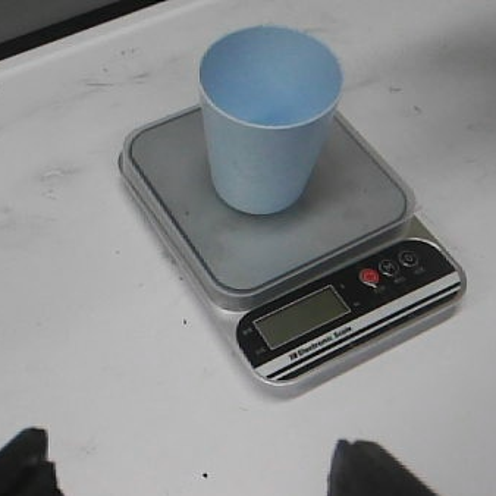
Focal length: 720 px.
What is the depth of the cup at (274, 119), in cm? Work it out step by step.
True span ≈ 6.5 cm
Edge pixels: (203, 119), (330, 119)
Span in pixels = 330 - 203 = 127 px
Depth = focal length * true span / span in pixels = 720 * 6.5 / 127 = 36.9 cm
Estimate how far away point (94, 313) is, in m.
0.435
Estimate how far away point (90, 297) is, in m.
0.441
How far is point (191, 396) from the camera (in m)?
0.407
